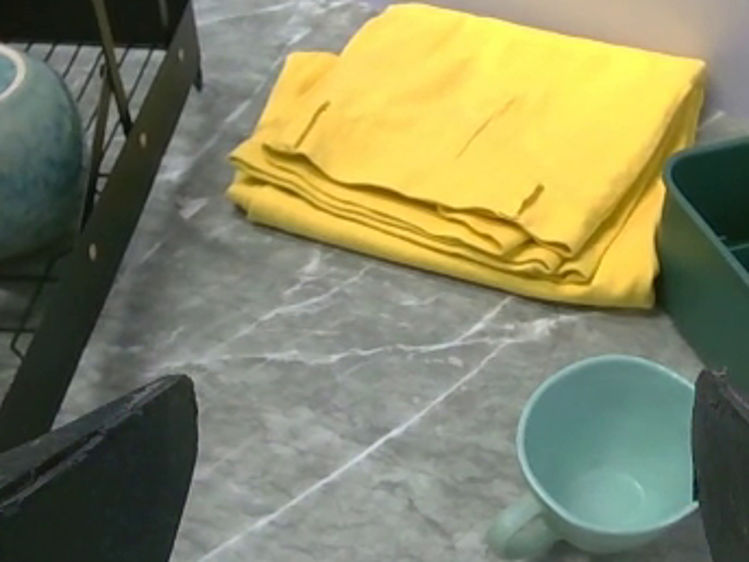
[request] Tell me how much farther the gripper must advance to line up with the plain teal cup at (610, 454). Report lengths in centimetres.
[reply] 12.5 centimetres
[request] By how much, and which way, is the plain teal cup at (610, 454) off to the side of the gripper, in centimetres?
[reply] Right 7.3 centimetres
